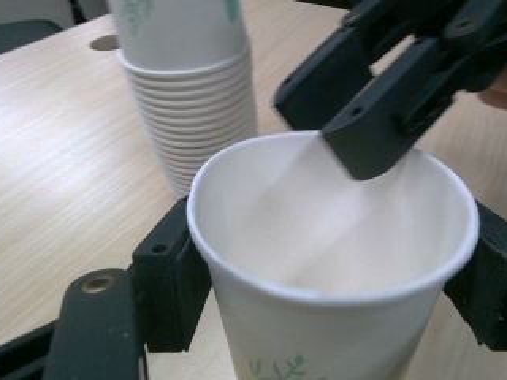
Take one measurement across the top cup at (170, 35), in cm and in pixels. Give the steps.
Physical size: about 6.3 cm
Opposite edges: (118, 35), (246, 35)
Size in the image = 246 - 118 = 128 px
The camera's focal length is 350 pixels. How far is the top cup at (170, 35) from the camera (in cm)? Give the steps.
Distance from the camera = focal length * physical size / size in the image = 350 * 6.3 / 128 = 17.2 cm
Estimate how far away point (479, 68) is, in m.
0.100
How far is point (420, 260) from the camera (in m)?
0.089
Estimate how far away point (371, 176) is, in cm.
10.7
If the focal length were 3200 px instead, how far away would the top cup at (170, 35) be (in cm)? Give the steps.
Distance from the camera = focal length * physical size / size in the image = 3200 * 6.3 / 128 = 157.5 cm
